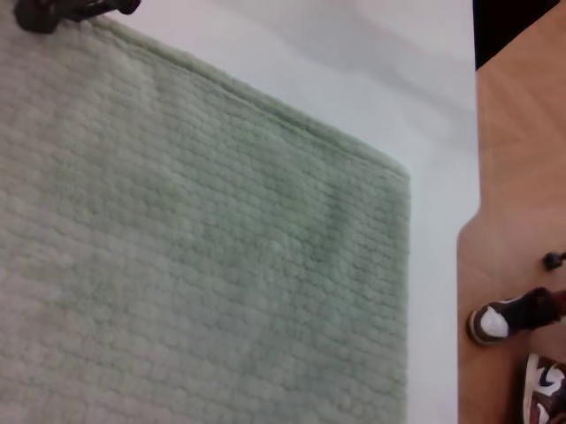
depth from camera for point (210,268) 29.0 centimetres.
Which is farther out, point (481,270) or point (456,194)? Point (481,270).
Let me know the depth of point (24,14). 30.9 centimetres.
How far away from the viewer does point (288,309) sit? 30.1 centimetres.
